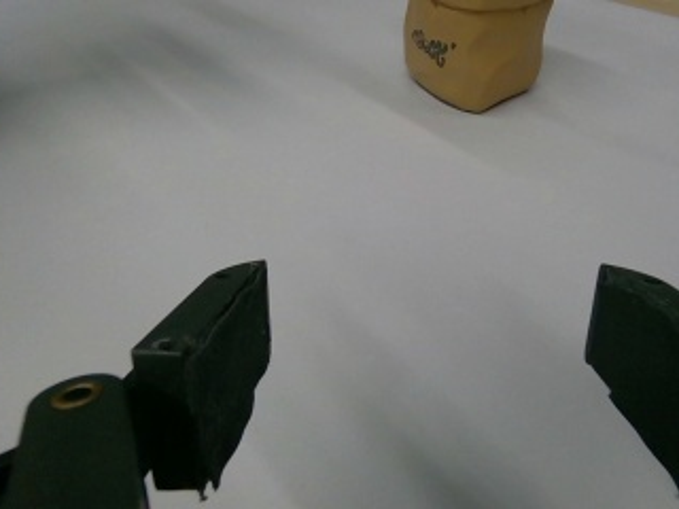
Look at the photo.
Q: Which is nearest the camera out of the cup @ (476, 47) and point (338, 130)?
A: the cup @ (476, 47)
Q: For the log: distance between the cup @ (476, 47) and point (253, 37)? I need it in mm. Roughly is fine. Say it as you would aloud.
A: two hundred six millimetres
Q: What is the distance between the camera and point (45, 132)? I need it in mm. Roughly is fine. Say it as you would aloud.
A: three hundred seventeen millimetres
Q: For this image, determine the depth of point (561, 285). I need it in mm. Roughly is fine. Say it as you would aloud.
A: one hundred seventy-eight millimetres
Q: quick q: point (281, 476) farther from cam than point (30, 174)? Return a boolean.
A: false
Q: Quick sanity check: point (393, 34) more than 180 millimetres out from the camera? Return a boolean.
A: true
